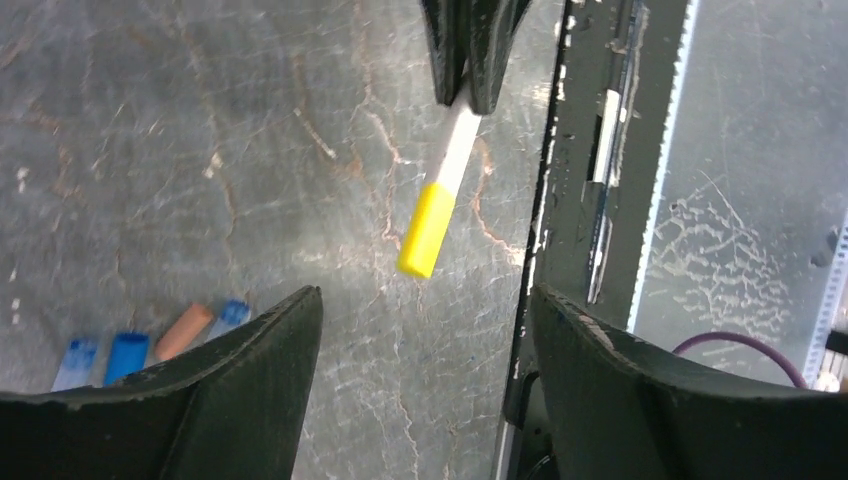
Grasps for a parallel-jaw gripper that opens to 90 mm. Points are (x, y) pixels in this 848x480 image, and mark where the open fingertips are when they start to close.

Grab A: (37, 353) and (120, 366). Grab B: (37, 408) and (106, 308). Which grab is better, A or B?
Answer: B

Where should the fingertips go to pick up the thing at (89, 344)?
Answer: [[64, 417], [97, 300]]

